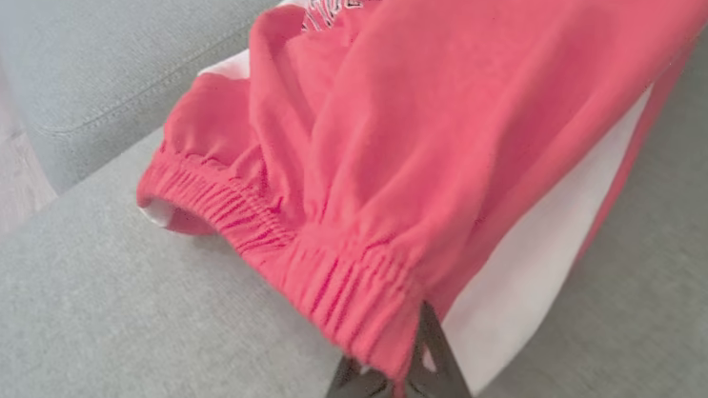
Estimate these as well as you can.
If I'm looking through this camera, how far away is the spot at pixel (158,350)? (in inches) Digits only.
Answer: 7.4
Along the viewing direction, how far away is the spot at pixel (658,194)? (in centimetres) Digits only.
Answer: 16.2
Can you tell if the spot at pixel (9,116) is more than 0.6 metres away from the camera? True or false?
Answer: true
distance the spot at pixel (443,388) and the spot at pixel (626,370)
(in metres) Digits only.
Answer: 0.089
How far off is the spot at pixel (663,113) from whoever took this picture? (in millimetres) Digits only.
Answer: 185
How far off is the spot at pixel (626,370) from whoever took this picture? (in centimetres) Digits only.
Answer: 12.8
